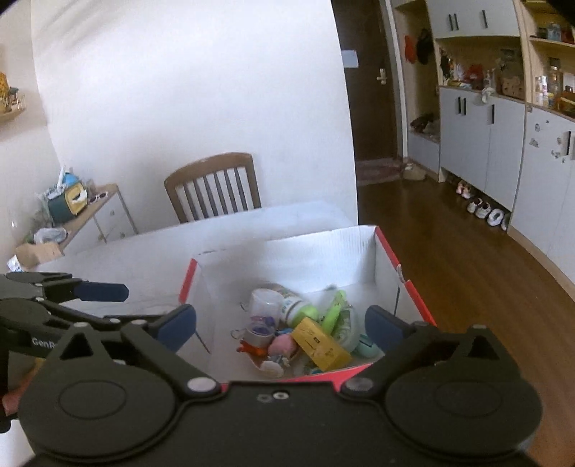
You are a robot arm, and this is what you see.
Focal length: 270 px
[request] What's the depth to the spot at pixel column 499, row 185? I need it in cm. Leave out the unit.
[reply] 143.2
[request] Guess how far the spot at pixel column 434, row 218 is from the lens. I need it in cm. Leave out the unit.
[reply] 181.5
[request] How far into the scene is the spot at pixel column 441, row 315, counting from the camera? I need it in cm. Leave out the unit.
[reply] 112.3
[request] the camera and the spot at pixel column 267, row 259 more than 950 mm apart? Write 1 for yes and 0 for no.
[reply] 0
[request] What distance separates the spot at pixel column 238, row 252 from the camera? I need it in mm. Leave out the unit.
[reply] 382
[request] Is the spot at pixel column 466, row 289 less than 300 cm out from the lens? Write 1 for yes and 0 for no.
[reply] 1
